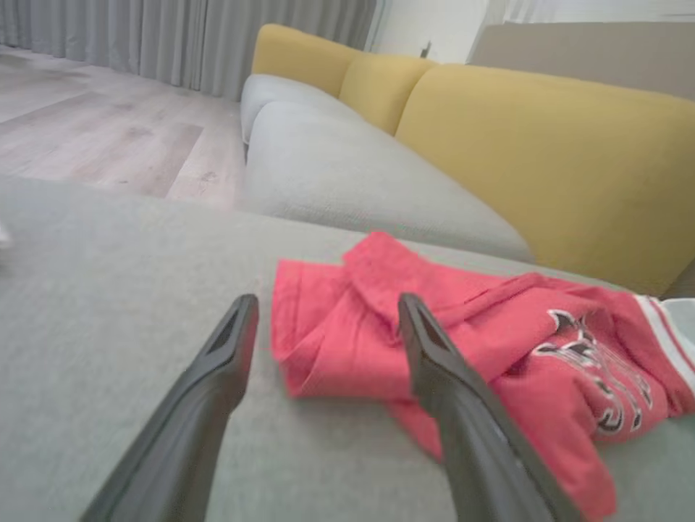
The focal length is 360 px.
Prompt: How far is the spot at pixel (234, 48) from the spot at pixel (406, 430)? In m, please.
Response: I get 3.627 metres.

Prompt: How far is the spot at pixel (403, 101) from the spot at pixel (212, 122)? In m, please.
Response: I get 1.298 metres.

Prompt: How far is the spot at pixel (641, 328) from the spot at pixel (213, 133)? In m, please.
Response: I get 2.199 metres.

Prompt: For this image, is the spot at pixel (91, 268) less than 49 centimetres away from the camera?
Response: yes

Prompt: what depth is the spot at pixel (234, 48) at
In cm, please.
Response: About 308.0 centimetres.

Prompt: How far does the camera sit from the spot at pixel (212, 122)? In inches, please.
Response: It's roughly 89.2 inches from the lens.

